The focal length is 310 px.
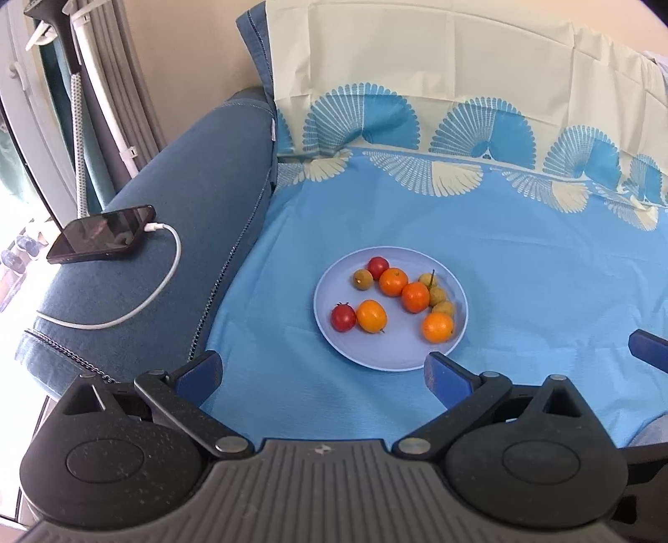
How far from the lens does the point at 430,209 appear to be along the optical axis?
1.717 feet

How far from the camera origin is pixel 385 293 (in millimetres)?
406

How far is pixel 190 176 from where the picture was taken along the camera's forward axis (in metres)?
0.394

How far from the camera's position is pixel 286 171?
25.09 inches

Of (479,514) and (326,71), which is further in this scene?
(326,71)

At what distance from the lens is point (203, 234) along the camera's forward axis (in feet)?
1.214

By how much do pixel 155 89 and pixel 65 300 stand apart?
0.856 metres

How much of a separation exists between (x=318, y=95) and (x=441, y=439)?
65.4 cm

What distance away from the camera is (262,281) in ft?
1.398

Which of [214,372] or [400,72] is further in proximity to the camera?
[400,72]

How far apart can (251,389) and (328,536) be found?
0.311 meters

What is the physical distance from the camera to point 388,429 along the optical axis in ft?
0.947

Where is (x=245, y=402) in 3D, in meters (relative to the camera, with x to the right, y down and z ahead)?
(-0.089, 0.134, 0.315)

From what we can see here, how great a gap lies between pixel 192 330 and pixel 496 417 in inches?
13.01

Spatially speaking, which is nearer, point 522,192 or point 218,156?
point 218,156

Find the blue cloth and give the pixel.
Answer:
(543, 292)

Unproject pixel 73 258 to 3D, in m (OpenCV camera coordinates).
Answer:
(-0.282, -0.024, 0.260)

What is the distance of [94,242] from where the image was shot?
271 mm
